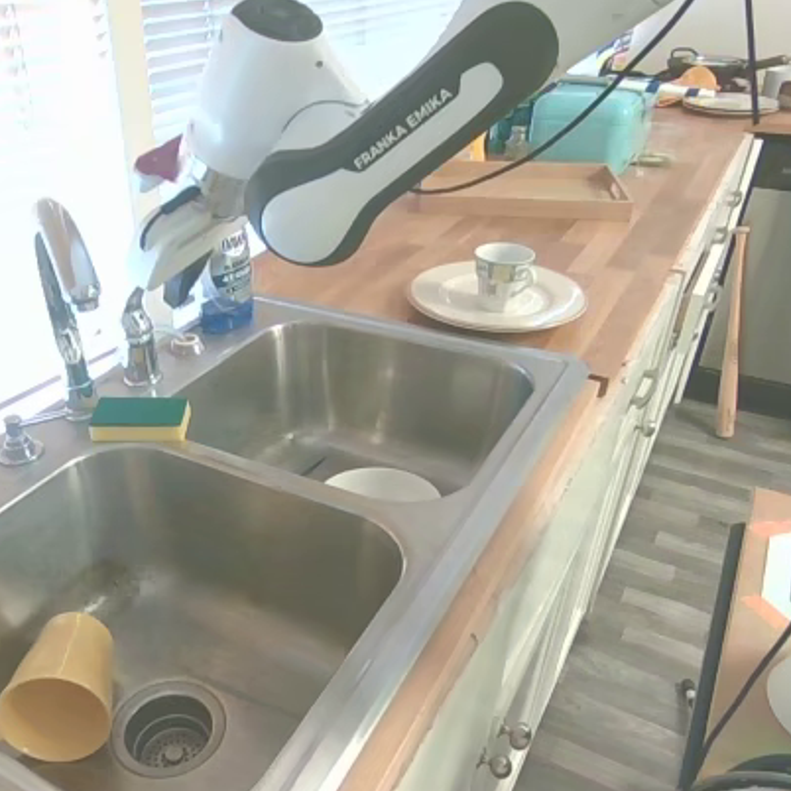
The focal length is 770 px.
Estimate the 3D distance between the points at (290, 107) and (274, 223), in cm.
10.9
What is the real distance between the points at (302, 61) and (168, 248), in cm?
19.6
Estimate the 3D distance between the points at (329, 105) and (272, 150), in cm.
6.6
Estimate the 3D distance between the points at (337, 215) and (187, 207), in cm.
18.6
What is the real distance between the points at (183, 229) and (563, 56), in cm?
34.2
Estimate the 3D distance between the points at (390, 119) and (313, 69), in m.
0.115
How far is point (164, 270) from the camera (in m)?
0.732
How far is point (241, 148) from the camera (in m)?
0.656
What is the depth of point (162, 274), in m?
0.735
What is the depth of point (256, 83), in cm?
60.5
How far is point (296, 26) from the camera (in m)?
0.593
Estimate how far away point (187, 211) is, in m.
0.711
